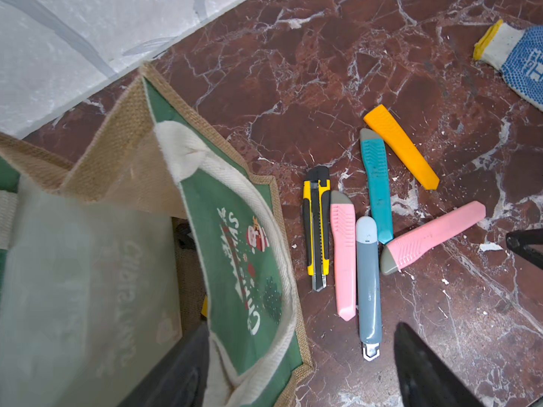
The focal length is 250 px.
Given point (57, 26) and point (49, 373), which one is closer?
point (49, 373)

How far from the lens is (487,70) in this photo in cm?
34.5

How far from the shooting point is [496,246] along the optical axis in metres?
0.298

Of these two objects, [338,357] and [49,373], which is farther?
[338,357]

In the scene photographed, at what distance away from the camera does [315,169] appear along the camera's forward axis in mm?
359

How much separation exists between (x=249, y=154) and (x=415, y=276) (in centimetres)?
29.2

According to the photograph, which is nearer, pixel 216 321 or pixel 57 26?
pixel 216 321

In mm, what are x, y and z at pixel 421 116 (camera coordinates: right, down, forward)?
(230, -125, 355)

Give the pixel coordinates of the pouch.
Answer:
(238, 266)

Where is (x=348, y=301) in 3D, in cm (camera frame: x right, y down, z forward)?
(10.0, 11.8, 32.0)

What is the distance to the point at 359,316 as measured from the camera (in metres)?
0.316

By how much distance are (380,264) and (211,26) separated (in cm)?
48.7

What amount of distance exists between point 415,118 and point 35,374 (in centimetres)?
47.4

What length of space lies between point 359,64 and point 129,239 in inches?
15.75

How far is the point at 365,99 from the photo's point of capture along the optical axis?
0.381 meters

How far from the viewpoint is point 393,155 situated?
0.353 m

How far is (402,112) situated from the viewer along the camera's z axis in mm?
363

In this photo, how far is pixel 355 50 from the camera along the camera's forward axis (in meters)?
0.402
